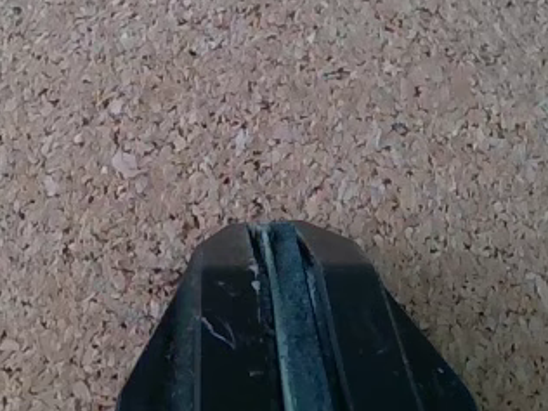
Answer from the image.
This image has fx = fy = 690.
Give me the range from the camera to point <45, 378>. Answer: 98 mm
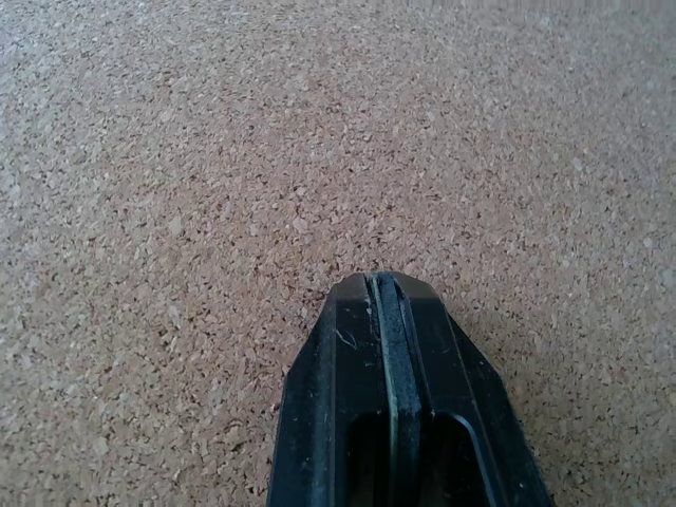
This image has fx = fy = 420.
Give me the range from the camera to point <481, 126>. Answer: 133 mm
